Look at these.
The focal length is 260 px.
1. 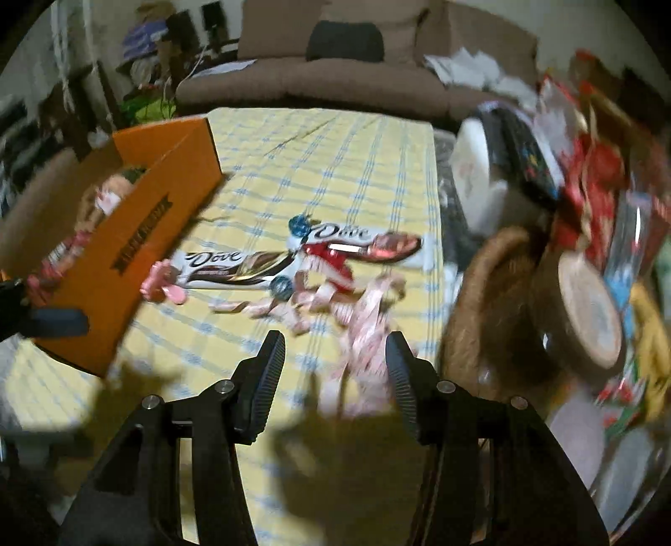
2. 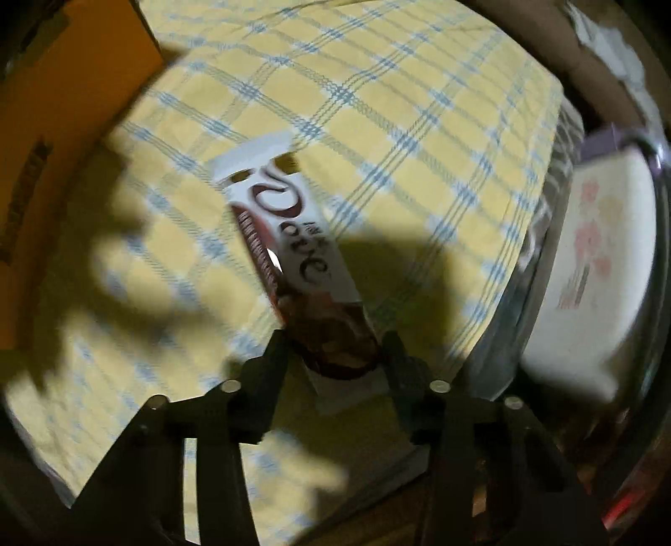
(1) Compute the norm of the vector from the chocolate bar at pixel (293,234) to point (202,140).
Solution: 3.5 in
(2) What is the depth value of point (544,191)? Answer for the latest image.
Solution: 5.8 in
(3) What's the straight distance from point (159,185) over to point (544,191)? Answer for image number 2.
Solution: 10.7 in
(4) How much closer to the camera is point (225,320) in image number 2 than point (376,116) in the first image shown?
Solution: 13.1 in
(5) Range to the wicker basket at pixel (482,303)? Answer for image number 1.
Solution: 5.7 in
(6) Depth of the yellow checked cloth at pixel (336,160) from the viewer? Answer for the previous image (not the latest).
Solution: 13.8 in
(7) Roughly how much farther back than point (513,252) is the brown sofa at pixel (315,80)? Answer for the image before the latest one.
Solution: 23.6 in
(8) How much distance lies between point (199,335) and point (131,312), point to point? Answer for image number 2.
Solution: 2.0 in
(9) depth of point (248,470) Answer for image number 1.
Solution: 5.5 in
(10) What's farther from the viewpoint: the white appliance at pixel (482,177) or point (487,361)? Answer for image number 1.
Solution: the white appliance at pixel (482,177)
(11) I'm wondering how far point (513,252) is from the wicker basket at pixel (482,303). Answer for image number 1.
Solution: 3.5 in
